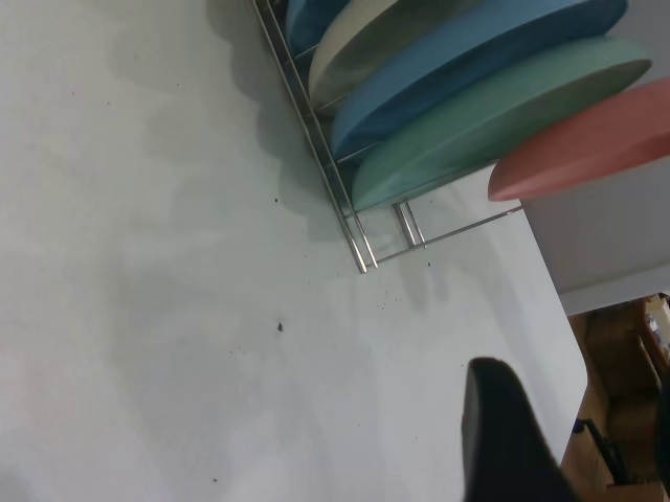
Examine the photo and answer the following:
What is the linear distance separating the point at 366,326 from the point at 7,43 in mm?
243

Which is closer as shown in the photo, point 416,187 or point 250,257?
point 250,257

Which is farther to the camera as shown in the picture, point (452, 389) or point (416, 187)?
point (452, 389)

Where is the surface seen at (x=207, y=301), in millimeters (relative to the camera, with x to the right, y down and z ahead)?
(-63, 20, 299)

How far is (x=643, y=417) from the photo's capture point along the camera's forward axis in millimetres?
3519

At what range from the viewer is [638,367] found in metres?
3.675

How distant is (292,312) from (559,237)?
3.895 feet

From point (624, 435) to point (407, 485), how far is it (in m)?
3.514

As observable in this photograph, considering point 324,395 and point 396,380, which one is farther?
point 396,380

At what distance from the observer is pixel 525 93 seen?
0.271m

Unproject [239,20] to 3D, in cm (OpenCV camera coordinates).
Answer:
(-6.2, -14.5, 39.1)

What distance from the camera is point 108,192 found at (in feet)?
0.896

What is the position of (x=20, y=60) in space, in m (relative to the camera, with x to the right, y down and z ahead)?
(-0.128, -0.080, 0.259)

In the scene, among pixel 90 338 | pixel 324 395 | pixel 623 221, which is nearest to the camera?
pixel 90 338

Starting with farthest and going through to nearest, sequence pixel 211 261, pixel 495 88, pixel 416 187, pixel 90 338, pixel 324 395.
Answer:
pixel 416 187
pixel 324 395
pixel 211 261
pixel 495 88
pixel 90 338

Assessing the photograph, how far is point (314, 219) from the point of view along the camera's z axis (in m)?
0.391

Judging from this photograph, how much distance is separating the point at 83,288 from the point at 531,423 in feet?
0.652

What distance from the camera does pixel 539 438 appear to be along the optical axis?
96 mm

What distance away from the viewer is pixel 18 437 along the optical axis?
0.701 ft

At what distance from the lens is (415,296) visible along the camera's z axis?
0.463 meters

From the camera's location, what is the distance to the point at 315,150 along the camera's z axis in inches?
16.26

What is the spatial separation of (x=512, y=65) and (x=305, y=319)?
0.167 meters

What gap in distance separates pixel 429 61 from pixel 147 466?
0.202 metres
